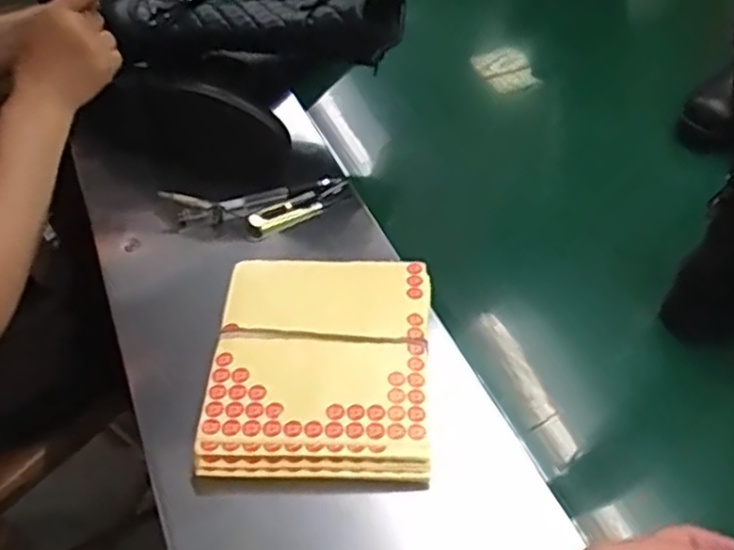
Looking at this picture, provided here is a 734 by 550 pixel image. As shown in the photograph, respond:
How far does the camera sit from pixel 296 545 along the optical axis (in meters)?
0.497

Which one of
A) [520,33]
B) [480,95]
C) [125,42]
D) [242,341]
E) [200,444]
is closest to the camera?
[200,444]

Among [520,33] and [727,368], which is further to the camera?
[520,33]

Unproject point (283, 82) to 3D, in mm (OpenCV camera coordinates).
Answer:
(-94, -217, 826)

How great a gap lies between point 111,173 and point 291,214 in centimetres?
19.2

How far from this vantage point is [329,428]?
49.5cm

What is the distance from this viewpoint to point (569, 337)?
1232 mm

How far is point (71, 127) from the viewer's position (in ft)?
2.230

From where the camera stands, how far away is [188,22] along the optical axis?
720 mm

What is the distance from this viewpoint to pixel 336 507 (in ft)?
1.618

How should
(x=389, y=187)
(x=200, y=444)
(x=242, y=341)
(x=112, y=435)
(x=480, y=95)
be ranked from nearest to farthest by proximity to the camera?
(x=200, y=444) → (x=242, y=341) → (x=389, y=187) → (x=112, y=435) → (x=480, y=95)

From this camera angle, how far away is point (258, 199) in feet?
2.277

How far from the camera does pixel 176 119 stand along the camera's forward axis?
27.26 inches

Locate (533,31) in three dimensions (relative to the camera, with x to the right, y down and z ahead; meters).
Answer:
(0.328, -0.480, 1.444)

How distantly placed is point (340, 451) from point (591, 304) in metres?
0.821

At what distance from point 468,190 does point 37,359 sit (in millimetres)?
1366

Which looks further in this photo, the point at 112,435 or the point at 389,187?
the point at 112,435

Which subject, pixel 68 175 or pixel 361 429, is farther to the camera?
pixel 68 175

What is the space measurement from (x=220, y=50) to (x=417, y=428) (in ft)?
1.418

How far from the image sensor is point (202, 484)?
49.1 centimetres

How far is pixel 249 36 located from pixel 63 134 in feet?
0.640

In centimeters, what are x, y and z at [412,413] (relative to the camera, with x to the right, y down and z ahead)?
(3.1, 9.6, 50.5)

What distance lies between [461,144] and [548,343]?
0.697 meters
